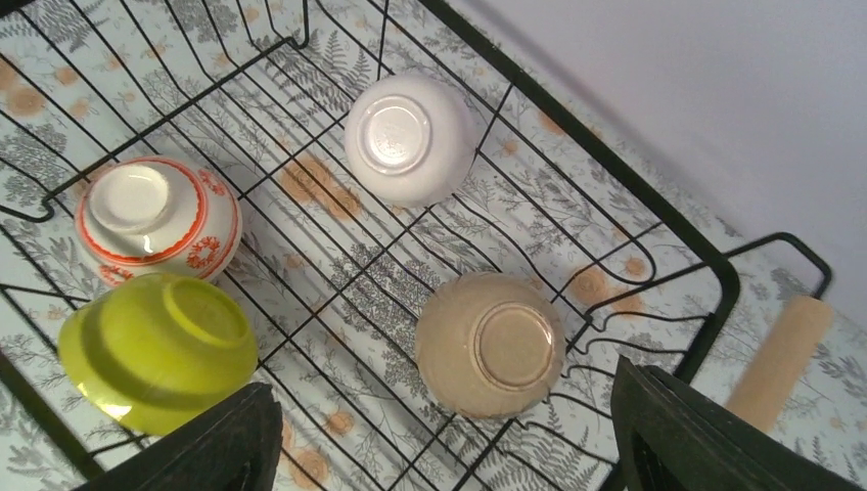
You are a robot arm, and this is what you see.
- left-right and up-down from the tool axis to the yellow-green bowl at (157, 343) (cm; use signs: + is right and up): (-15.6, -7.6)
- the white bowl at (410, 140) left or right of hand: left
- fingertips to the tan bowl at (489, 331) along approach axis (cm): 17.0
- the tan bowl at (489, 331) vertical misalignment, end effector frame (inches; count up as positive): -4.1
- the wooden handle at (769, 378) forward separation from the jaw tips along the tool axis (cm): 8.6
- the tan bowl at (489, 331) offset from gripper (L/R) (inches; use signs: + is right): +1.2
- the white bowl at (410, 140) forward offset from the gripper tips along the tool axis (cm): 26.3
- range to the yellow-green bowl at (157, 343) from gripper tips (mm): 209
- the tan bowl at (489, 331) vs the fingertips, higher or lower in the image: higher
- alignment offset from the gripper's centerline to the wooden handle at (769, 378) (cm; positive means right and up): (+14.8, -6.7)
